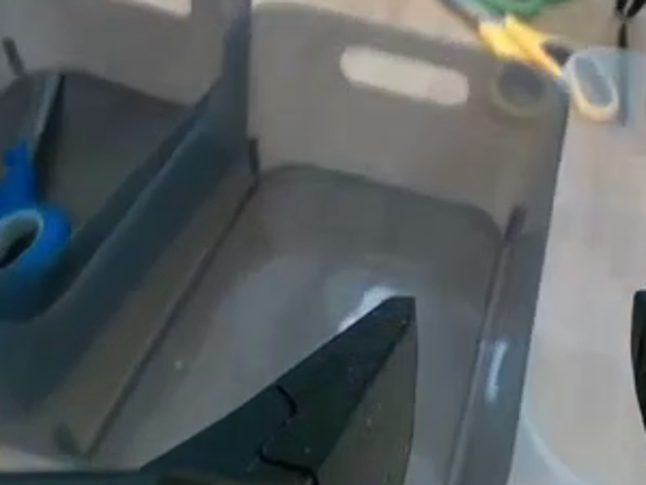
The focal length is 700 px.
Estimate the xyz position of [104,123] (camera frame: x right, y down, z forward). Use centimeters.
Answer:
(-10.3, -5.8, 35.9)

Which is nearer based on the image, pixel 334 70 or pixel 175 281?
pixel 175 281

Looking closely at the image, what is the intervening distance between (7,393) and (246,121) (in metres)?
0.170

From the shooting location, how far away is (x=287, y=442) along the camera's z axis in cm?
6.5

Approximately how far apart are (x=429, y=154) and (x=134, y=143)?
0.140 metres

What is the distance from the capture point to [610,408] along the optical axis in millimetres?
258

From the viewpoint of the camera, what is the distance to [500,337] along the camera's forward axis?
10.91 inches

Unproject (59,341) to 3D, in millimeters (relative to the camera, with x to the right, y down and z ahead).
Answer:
(-79, 30, 236)

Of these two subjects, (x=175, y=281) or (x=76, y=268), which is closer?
(x=76, y=268)

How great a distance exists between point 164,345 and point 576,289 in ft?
0.557

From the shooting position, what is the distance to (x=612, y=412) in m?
0.256

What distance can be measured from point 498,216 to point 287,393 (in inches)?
10.13

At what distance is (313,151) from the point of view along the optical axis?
0.342 metres

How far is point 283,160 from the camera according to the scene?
0.343 meters

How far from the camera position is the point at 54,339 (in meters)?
0.232

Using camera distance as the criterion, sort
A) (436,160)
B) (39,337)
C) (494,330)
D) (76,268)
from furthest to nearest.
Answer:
(436,160) → (494,330) → (76,268) → (39,337)

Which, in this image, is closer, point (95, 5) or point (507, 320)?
point (507, 320)

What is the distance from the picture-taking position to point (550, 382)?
26.6 centimetres

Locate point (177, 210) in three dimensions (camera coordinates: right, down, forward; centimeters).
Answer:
(-5.6, -1.3, 29.4)

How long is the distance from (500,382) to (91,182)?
20.0 centimetres

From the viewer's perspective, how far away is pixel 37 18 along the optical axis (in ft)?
1.194

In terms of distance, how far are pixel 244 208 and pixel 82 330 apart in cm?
9.9

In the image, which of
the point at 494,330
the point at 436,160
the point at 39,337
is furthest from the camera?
the point at 436,160
